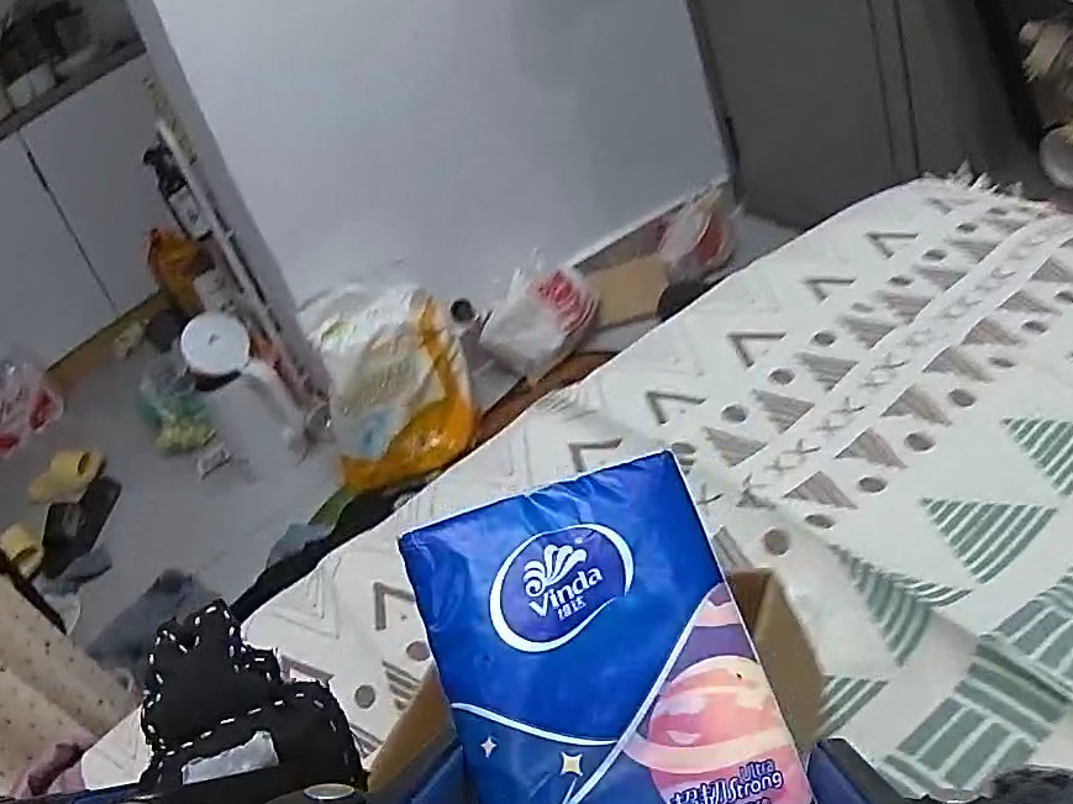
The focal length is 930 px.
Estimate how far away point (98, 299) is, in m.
2.203
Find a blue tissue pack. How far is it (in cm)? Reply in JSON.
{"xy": [606, 704], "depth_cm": 12.9}
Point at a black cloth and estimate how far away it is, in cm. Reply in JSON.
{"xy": [224, 692], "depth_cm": 19.4}
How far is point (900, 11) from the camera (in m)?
1.223
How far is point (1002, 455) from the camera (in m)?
0.524
